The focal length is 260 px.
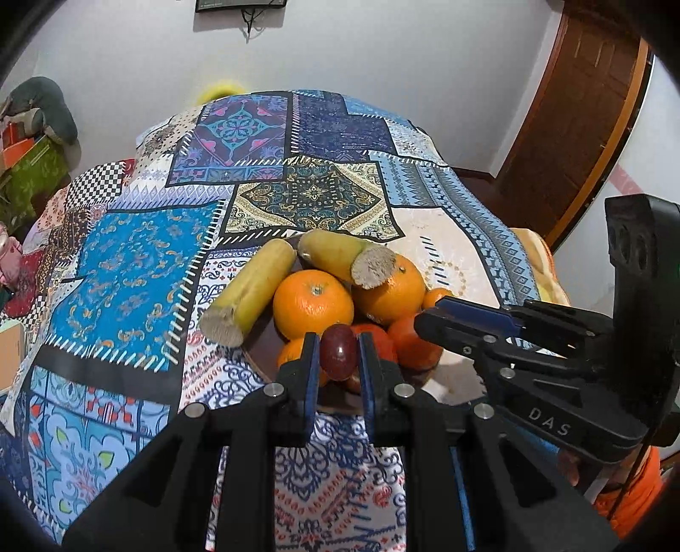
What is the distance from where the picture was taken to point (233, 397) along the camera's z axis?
166 mm

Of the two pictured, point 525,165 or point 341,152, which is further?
point 525,165

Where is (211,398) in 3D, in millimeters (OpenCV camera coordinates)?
(-98, 93, 163)

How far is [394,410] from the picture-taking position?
72mm

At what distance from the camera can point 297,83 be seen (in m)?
1.041

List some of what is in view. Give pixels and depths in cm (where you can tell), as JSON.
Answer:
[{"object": "patchwork cloth", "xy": [297, 191], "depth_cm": 36.9}, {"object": "dark red grape", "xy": [337, 356], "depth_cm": 11.6}, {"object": "wooden door", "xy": [574, 105]}]

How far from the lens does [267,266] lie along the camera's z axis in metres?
0.199

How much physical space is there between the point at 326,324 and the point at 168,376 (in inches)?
5.37

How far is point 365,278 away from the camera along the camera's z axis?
186 mm

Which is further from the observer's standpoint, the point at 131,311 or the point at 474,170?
the point at 474,170

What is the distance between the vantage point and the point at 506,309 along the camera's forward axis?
0.141m

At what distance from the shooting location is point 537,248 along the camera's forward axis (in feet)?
1.036

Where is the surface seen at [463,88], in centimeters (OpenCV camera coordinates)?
(80.4, -121.8, 125.1)

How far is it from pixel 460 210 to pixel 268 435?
0.424m

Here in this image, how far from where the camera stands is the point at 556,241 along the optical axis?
978mm

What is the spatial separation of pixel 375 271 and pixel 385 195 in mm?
251

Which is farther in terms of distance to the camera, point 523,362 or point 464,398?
point 464,398

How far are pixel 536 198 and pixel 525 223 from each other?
22.5 cm
